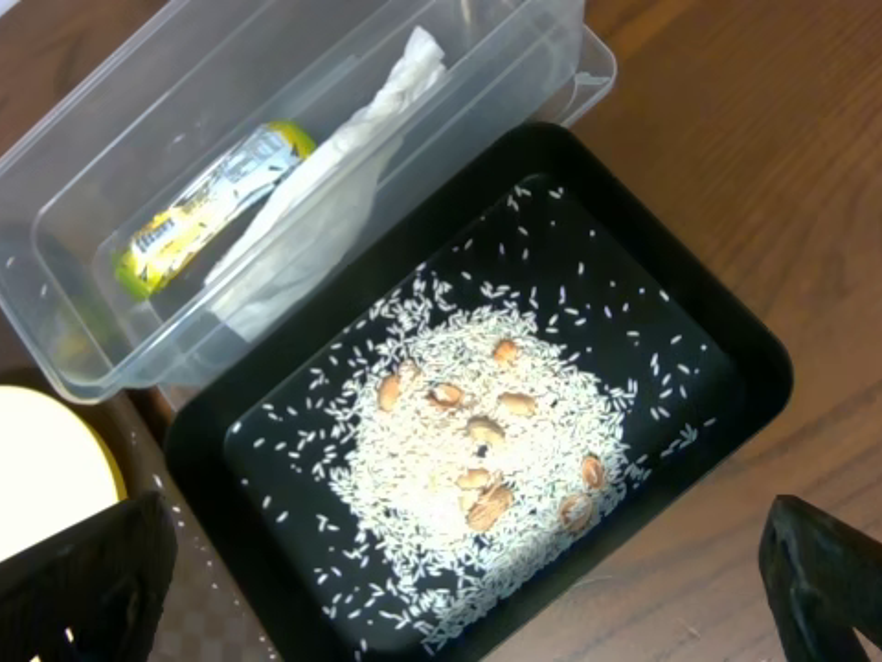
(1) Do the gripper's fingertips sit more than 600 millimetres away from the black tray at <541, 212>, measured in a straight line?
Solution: Nope
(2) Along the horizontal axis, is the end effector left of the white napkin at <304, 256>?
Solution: Nope
